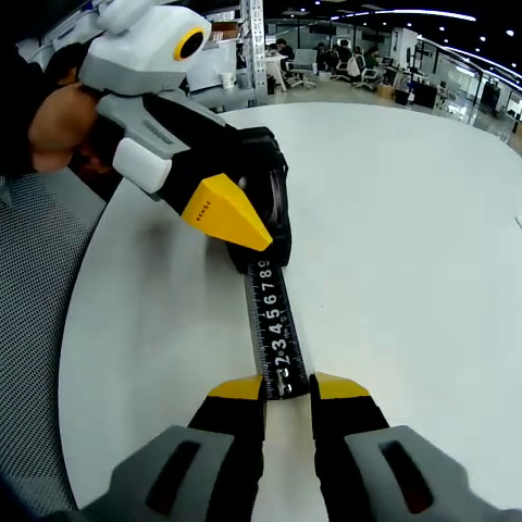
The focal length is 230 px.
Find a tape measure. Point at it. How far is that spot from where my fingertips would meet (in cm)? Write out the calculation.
Where the fingertips would meet: pixel (287, 373), depth ≈ 12.5 cm
Tape measure: pixel (274, 334), depth ≈ 12.6 cm
Forward = object depth − fingertip depth = 12.6 − 12.5 = 0.1 cm
Right of the fingertips ≈ -0.7 cm
Down from the fingertips ≈ -2.4 cm
Straight-line distance = √(forward² + right² + down²) = √(0.1² + (-0.7)² + (-2.4)²) = 2.5 cm
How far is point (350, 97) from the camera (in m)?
2.828
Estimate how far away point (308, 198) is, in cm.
21.7
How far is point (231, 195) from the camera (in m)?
0.113
